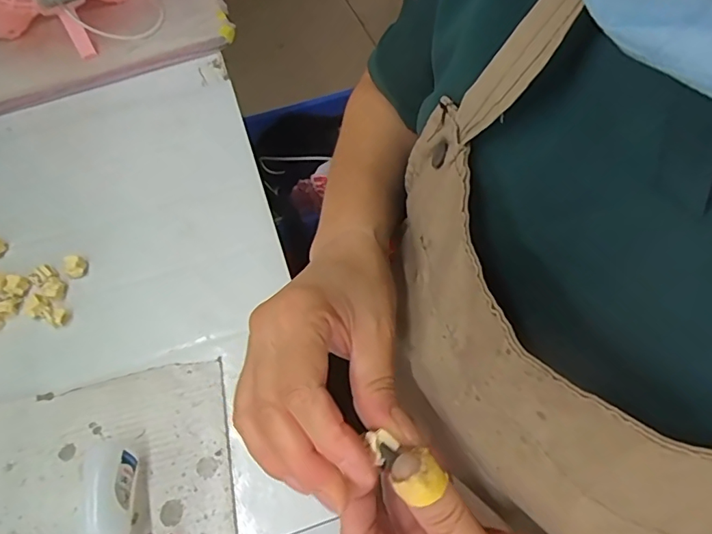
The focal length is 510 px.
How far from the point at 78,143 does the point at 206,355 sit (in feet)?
0.856

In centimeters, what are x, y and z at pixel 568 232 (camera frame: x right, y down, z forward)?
(8.0, -1.3, 19.3)

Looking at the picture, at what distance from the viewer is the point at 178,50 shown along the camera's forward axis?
51.4 centimetres

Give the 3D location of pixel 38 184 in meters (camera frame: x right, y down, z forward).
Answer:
(-0.279, -0.072, 0.443)

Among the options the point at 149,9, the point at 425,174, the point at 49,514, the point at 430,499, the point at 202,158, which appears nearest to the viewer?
the point at 430,499

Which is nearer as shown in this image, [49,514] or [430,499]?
[430,499]

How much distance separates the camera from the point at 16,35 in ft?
1.781

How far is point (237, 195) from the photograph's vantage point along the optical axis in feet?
1.354

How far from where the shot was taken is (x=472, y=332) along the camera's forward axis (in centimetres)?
19.8

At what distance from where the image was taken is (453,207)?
0.215 metres

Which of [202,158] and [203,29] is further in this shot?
[203,29]

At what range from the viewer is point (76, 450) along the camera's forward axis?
312 millimetres

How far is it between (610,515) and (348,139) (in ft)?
0.949

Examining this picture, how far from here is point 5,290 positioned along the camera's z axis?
36.9 cm

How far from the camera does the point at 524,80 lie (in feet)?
0.647

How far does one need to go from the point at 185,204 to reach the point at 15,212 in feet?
0.473

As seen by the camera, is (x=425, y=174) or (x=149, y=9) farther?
(x=149, y=9)

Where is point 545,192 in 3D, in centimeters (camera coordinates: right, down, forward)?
(7.4, -2.9, 19.9)

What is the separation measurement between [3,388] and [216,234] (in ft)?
0.572

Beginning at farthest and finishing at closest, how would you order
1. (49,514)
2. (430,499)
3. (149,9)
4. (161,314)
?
(149,9) → (161,314) → (49,514) → (430,499)

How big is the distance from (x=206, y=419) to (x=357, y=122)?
0.236 m

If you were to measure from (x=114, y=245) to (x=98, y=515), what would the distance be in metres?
0.211

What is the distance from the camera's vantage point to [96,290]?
374 millimetres
